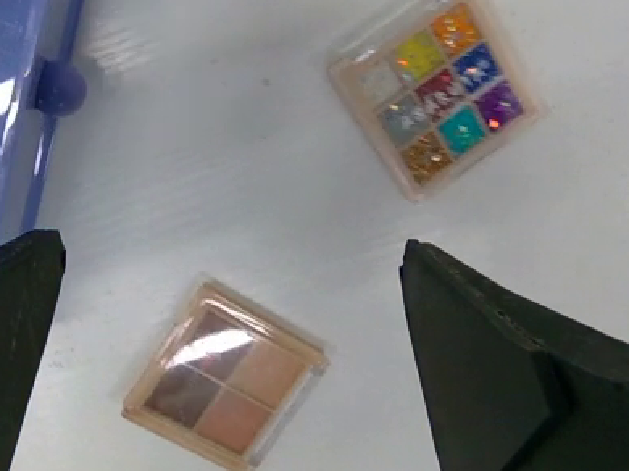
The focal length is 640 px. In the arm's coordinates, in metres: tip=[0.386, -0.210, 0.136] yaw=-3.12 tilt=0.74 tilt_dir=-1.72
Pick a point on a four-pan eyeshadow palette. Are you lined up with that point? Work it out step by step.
Four-pan eyeshadow palette: at (233, 371)
Going straight down, the gripper lands at: (197, 176)
Offset right in the picture ≈ 0.015 m
Offset up in the picture ≈ -0.088 m
Picture right, in the arm's axes = (cos(yaw), sin(yaw)) = (cos(-3.12), sin(-3.12)) = (-1.000, -0.022)
Picture up, in the arm's axes = (-sin(yaw), cos(yaw)) = (0.022, -1.000)
Move = offset right × picture right + offset up × picture up = 0.015 × (-1.000, -0.022) + (-0.088) × (0.022, -1.000) = (-0.017, 0.088) m
New position = tip + move = (0.386, -0.210) + (-0.017, 0.088) = (0.369, -0.122) m
Distance to move = √((-0.017)² + 0.088²) = 0.090 m
Lined up (within 0.02 m)? 0.090 ≥ 0.02, so no
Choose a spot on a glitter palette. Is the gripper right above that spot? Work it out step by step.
Glitter palette: at (431, 78)
Going straight down, the gripper lands at: (197, 176)
Offset right in the picture ≈ 0.100 m
Offset up in the picture ≈ 0.042 m
Picture right, in the arm's axes = (cos(yaw), sin(yaw)) = (cos(-3.12), sin(-3.12)) = (-1.000, -0.022)
Picture up, in the arm's axes = (-sin(yaw), cos(yaw)) = (0.022, -1.000)
Move = offset right × picture right + offset up × picture up = 0.100 × (-1.000, -0.022) + 0.042 × (0.022, -1.000) = (-0.099, -0.044) m
New position = tip + move = (0.386, -0.210) + (-0.099, -0.044) = (0.287, -0.254) m
Distance to move = √((-0.099)² + (-0.044)²) = 0.108 m
Lined up (within 0.02 m)? 0.108 ≥ 0.02, so no
